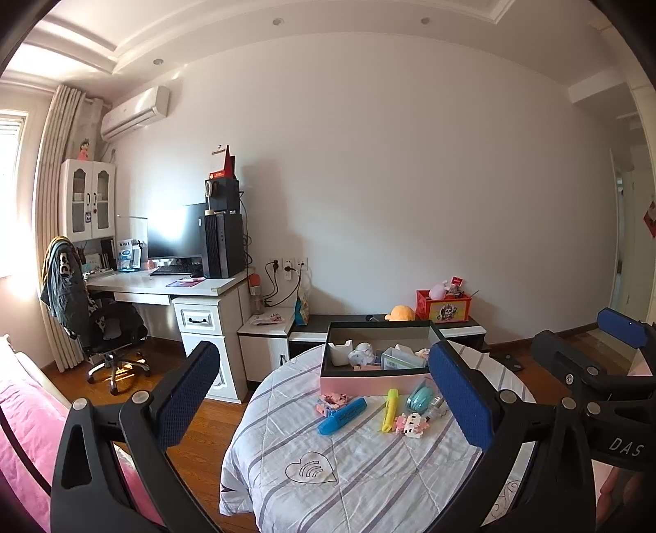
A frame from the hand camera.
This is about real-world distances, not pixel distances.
The vector from point (x=196, y=404) to point (x=384, y=132) has a length of 5.8 feet.
Out of point (x=196, y=404) and point (x=384, y=132), the one further from the camera is point (x=384, y=132).
From the viewpoint of this photo, point (x=358, y=147) is 5.0 feet away.
The distance between the camera and point (x=326, y=105) comes out to 4.9 feet.
In the real scene, point (x=326, y=105) and point (x=358, y=147) are separated by 1.3 feet, point to point.
